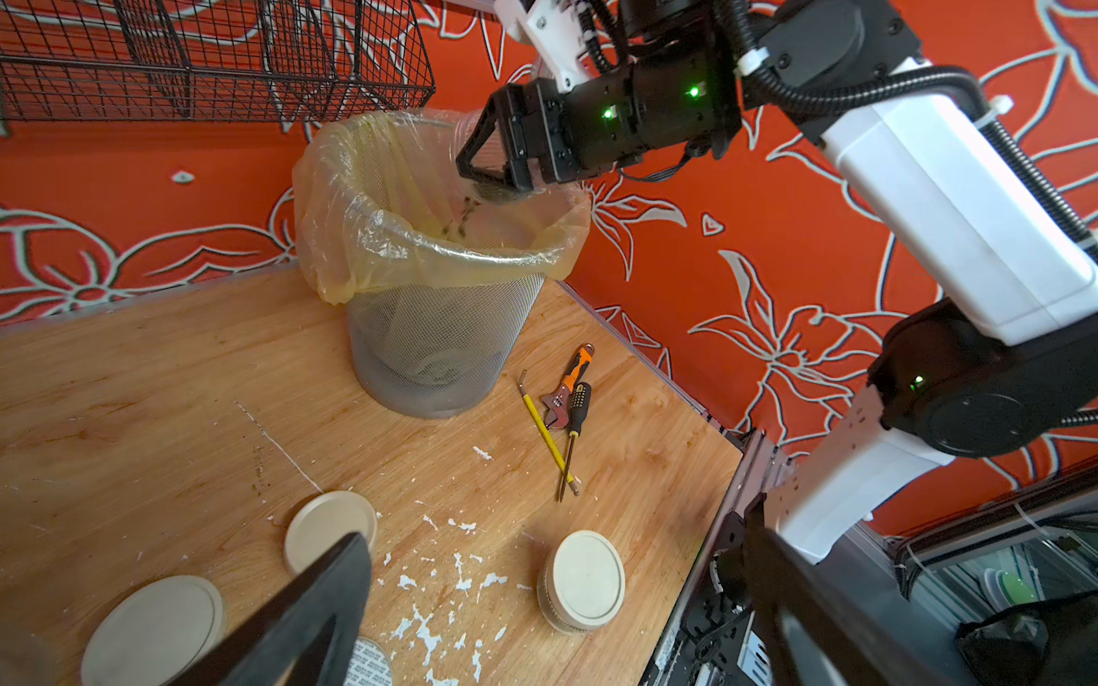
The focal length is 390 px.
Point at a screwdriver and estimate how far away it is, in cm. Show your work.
Location: (581, 394)
Edges: (566, 482), (582, 382)
Span in pixels = √((582 - 566)² + (482 - 382)²) = 101 px
Physical span ≈ 15.5 cm
Depth = focal length × physical span / span in pixels = 390 × 15.5 / 101 = 59.9 cm
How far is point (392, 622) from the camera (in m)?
0.37
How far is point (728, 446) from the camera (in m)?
0.70
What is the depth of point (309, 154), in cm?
35.8
